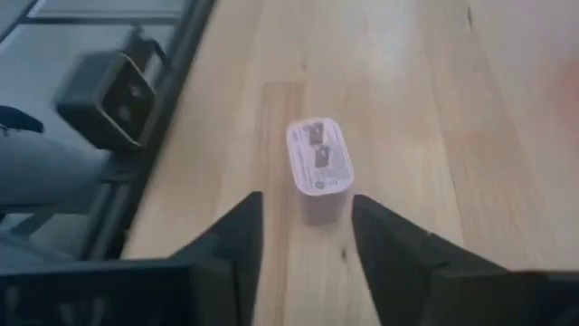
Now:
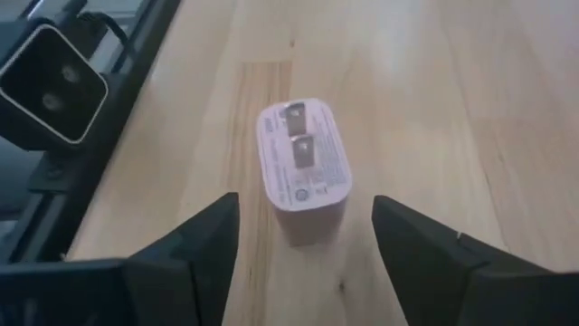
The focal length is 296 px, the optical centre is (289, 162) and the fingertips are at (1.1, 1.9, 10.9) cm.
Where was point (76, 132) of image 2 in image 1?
[135, 135]
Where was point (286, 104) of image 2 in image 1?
[307, 122]
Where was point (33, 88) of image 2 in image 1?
[114, 102]
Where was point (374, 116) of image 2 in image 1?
[369, 127]
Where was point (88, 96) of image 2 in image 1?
[144, 106]
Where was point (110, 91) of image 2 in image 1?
[157, 101]
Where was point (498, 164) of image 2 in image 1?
[462, 169]
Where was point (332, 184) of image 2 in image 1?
[341, 178]
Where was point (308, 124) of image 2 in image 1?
[324, 137]
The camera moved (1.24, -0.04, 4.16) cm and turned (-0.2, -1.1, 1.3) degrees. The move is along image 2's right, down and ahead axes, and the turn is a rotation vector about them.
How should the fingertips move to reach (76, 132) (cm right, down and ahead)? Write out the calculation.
Same point in image 1: (135, 135)
Lens distortion: small
Corrected for the turn = (135, 135) rotated by (0.2, 1.1, -1.3) degrees = (142, 138)
Shift in x = 142 - 76 = 66 px
Pixels from centre = 142 - 289 = -147 px
Depth = (focal length * move right - pixels from centre * move ahead) / shift = (296 * 1.24 - (-147) * 4.16) / 66 = (367.04 - (-611.52)) / 66 = 978.56 / 66 = 14.8 cm
Right of the camera ~ -10.8 cm
Down from the camera ~ -1.5 cm
From the fingertips = (right, down, depth) - fingertips = (-10.8, -1.5, 14.8) - (1.1, 1.9, 10.9) = (-11.9, -3.4, 3.9) cm
If I closed now, would that point be between the fingertips? no
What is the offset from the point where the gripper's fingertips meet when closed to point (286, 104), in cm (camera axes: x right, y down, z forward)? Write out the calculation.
Same point in image 1: (307, 122)
Lens distortion: small
Corrected for the turn = (307, 122) rotated by (0.2, 1.1, -1.3) degrees = (312, 120)
Shift in x = 312 - 286 = 26 px
Pixels from centre = 312 - 289 = 23 px
Depth = (focal length * move right - pixels from centre * move ahead) / shift = (296 * 1.24 - 23 * 4.16) / 26 = (367.04 - 95.68) / 26 = 271.36 / 26 = 10.4 cm
Right of the camera = (x - centre x) * depth / focal length = (286 - 289) * 10.4 / 296 = -0.1 cm
Down from the camera = (y - centre y) * depth / focal length = (104 - 162) * 10.4 / 296 = -2.0 cm
From the fingertips = (right, down, depth) - fingertips = (-0.1, -2.0, 10.4) - (1.1, 1.9, 10.9) = (-1.2, -3.9, -0.5) cm
If I closed now, would that point be between the fingertips? no
